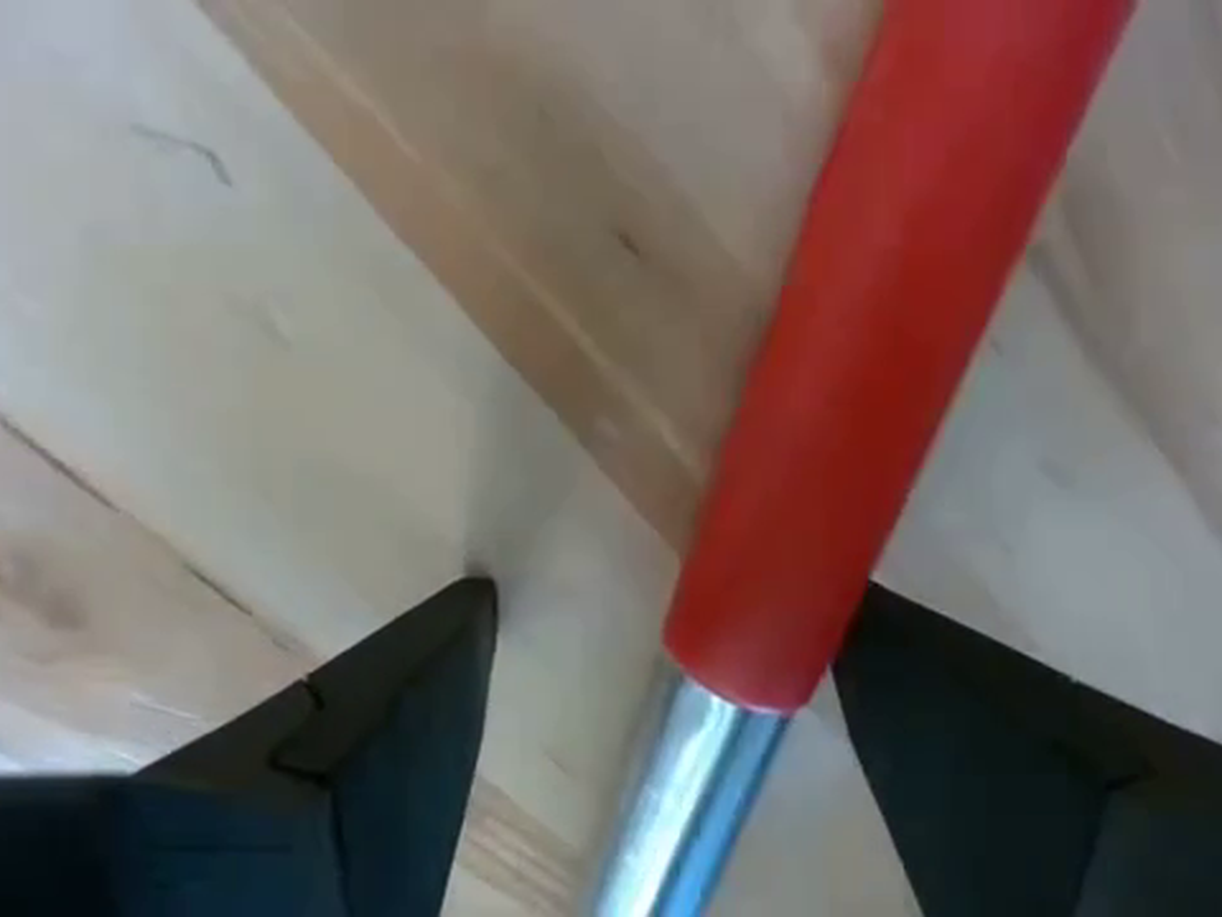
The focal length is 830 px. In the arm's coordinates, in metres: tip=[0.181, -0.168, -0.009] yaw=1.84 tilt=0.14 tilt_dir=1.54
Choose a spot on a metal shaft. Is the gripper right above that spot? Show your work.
Metal shaft: pixel (686, 796)
Going straight down, the gripper lands at: (661, 609)
Gap right in the picture ≈ 0.001 m
Gap up in the picture ≈ -0.021 m
Picture right, in the arm's axes = (cos(yaw), sin(yaw)) = (cos(1.84), sin(1.84)) = (-0.266, 0.964)
Picture up, in the arm's axes = (-sin(yaw), cos(yaw)) = (-0.964, -0.266)
Move = gap right × picture right + gap up × picture up = 0.001 × (-0.266, 0.964) + (-0.021) × (-0.964, -0.266) = (0.020, 0.007) m
Target = tip + move = (0.181, -0.168) + (0.020, 0.007) = (0.201, -0.161) m
Length of the move = √(0.020² + 0.007²) = 0.021 m
Lined up (within 0.02 m)? 0.021 ≥ 0.02, so no
